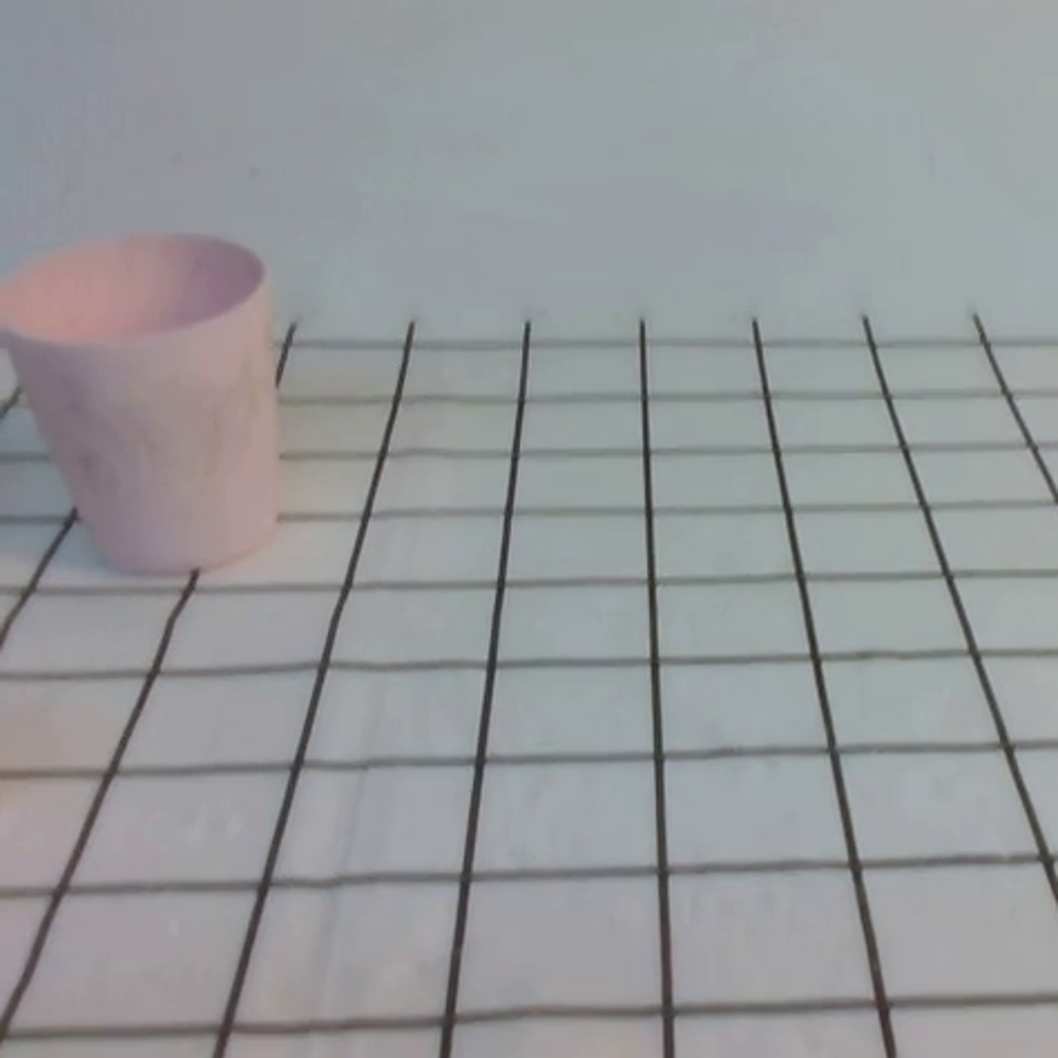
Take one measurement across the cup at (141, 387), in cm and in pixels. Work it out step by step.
True size ≈ 11.1 cm
Edges: (127, 237), (160, 572)
Size in the image = √((160 - 127)² + (572 - 237)²) = 337 px
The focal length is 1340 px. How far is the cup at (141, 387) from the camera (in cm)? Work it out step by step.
Depth = focal length · true size / size in the image = 1340 · 11.1 / 337 = 44.1 cm
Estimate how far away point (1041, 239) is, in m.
0.597
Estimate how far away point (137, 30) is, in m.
0.510
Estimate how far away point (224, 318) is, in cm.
40.3
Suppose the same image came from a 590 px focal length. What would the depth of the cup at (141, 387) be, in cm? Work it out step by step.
Depth = focal length · true size / size in the image = 590 · 11.1 / 337 = 19.4 cm
